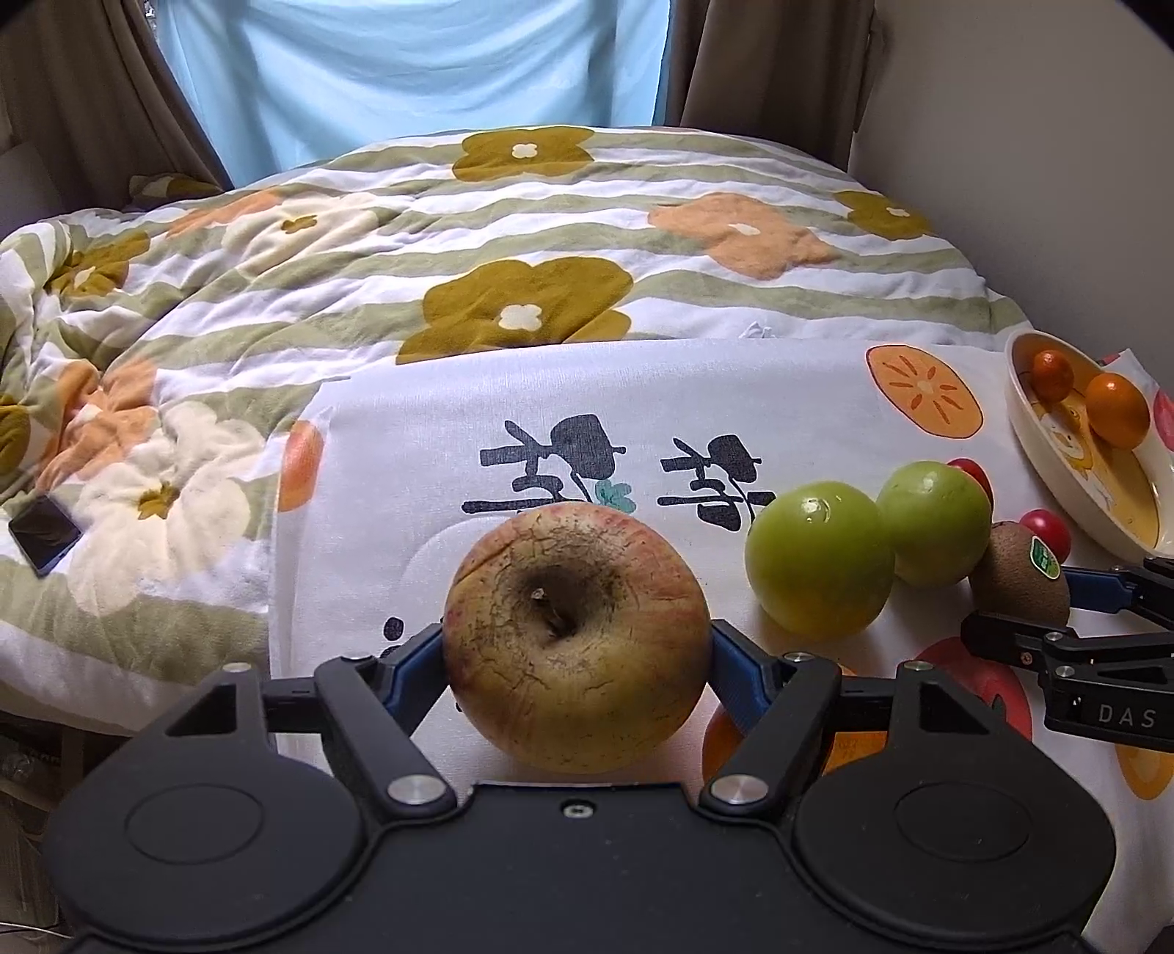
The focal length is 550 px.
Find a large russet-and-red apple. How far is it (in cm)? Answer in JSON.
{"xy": [577, 635], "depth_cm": 12.6}
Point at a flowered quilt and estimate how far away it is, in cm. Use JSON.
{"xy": [441, 243], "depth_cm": 72.1}
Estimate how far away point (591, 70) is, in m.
1.12
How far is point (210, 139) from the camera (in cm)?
94.8
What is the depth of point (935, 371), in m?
0.30
